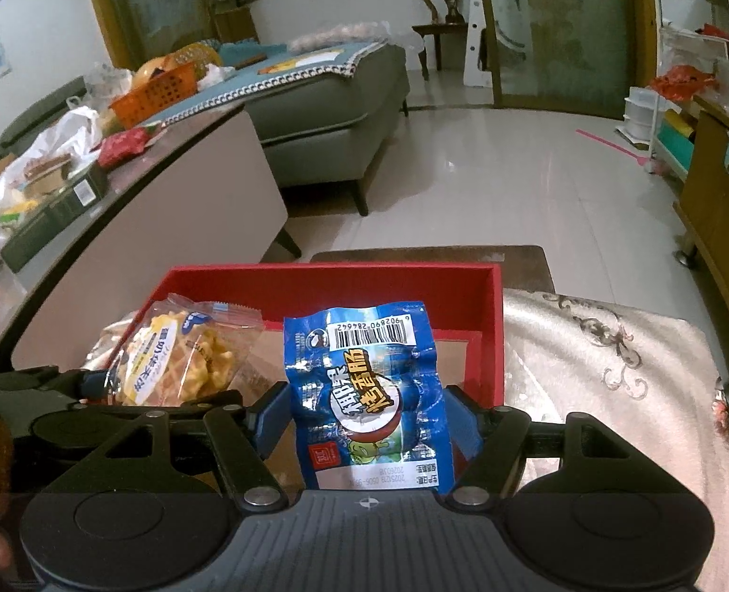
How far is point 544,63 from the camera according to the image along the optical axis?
47.51 inches

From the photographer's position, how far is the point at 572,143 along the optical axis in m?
1.048

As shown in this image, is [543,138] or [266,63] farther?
[543,138]

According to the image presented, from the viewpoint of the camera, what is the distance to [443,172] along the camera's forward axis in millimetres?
1013

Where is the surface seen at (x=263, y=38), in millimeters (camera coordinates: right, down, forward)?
(-901, -2319, 2446)

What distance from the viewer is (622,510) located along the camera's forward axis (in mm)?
40

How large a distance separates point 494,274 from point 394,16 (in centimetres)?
288.4

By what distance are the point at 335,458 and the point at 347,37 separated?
111.3cm

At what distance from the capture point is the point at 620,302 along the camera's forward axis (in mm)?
554

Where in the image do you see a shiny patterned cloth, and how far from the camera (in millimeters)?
(606, 369), 213 millimeters

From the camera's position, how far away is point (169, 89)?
31.86 inches

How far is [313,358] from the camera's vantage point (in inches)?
5.59

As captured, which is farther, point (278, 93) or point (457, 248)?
point (278, 93)

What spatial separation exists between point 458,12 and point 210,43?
181.3 centimetres

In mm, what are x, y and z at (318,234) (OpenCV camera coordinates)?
(-119, -159, 894)

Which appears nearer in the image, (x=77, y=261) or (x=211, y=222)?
(x=77, y=261)

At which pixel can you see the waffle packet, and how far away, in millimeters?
(180, 354), 172 millimeters

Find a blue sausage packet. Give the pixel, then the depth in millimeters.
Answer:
(365, 392), 134 millimeters

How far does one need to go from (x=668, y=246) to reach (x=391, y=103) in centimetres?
87.4

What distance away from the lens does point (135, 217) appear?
1.272 ft
